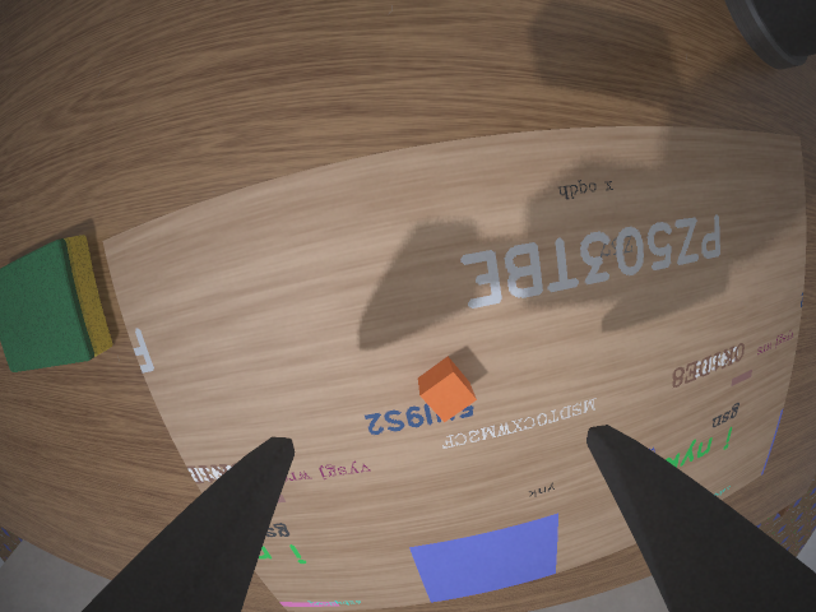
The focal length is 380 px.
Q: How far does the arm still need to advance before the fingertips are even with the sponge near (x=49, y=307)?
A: Approximately 28 mm
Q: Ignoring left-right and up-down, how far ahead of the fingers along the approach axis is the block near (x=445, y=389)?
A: Approximately 46 mm
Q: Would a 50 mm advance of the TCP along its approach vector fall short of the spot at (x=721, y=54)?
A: Yes
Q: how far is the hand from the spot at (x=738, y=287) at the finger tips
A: Approximately 216 mm
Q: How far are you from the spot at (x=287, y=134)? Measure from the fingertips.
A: Approximately 144 mm
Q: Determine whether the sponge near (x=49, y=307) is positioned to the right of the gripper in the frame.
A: No
